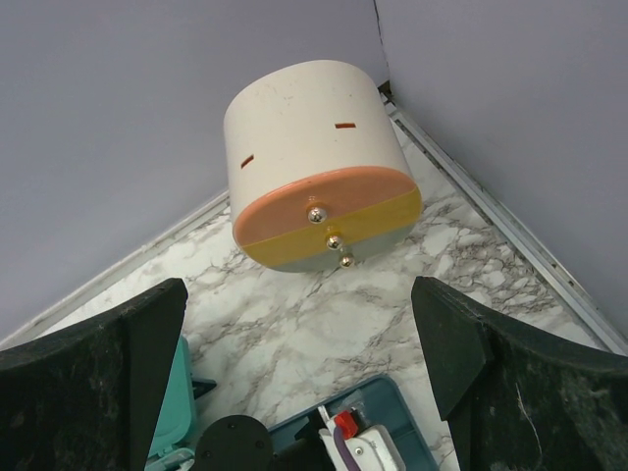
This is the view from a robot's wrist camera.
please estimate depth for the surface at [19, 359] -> 75 mm.
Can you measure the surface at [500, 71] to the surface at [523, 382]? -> 452 mm.
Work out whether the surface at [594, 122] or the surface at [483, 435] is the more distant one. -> The surface at [594, 122].
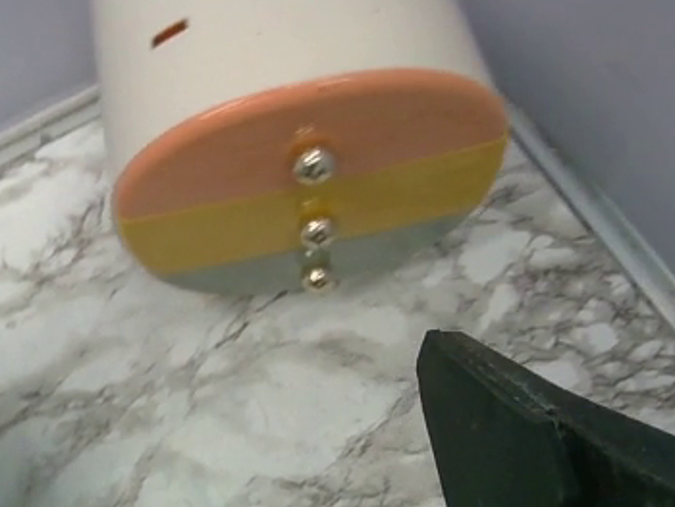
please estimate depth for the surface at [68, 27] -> 597 mm.
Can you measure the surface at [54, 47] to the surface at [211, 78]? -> 316 mm.
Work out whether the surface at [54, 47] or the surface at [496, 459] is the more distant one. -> The surface at [54, 47].
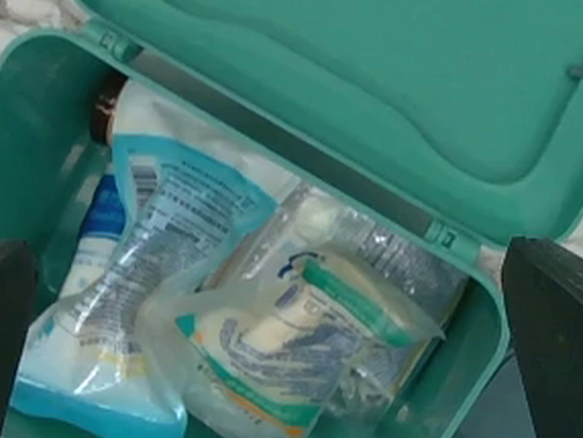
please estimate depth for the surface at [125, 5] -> 308 mm.
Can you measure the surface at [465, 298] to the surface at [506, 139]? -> 96 mm.
